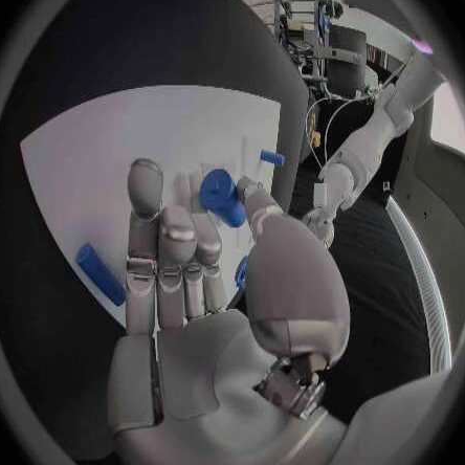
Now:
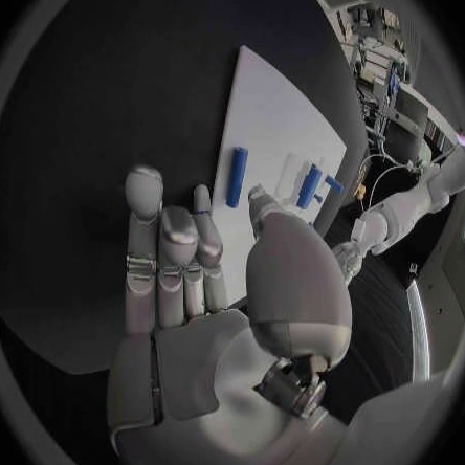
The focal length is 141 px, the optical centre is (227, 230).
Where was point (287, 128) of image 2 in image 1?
[157, 142]
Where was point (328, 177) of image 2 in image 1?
[267, 155]
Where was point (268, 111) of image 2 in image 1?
[109, 149]
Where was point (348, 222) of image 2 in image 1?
[312, 172]
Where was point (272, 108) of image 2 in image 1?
[114, 139]
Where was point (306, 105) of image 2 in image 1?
[181, 89]
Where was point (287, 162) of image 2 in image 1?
[183, 181]
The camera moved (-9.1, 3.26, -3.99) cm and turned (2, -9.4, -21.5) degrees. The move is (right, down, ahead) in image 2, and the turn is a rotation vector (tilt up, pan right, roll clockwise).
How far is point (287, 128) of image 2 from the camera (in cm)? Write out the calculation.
In image 1: (157, 142)
Lens distortion: too large to triangulate
Depth by eye: about 14.9 cm
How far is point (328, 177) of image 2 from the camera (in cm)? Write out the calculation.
In image 1: (267, 155)
Lens distortion: too large to triangulate
Depth by eye: about 26.3 cm
